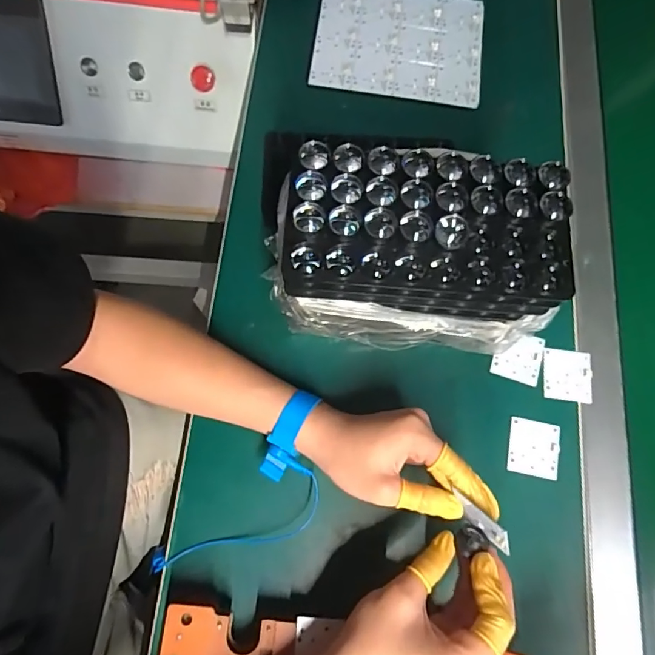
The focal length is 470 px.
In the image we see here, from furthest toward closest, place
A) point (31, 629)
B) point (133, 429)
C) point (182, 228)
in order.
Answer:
point (182, 228), point (133, 429), point (31, 629)

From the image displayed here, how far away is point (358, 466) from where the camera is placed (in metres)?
0.334

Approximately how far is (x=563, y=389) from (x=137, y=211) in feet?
2.114

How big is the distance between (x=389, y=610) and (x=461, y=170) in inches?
11.47

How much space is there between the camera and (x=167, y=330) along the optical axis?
38.3 centimetres

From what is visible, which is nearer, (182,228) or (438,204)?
(438,204)

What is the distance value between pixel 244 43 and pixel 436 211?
1.359 ft

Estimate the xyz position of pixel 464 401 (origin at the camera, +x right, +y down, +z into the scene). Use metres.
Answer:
(0.129, 0.070, 0.441)

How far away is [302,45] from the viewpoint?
50.3 centimetres

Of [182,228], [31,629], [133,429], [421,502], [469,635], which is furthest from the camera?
[182,228]

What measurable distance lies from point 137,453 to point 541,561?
0.387 m

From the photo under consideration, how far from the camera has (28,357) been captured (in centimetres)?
34.2

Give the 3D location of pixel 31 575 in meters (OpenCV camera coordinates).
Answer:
(-0.238, 0.199, 0.376)

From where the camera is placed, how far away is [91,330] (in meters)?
0.365

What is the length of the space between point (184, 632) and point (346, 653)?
0.126 meters

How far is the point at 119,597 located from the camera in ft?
1.593

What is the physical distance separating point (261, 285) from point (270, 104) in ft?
0.658

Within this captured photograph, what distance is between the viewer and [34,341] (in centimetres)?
34.4

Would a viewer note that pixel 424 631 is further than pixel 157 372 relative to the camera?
No

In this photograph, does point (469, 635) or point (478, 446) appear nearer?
point (469, 635)

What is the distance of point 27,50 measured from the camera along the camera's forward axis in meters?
0.586

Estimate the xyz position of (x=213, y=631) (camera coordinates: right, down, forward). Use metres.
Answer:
(-0.083, 0.221, 0.341)

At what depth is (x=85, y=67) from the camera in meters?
0.597
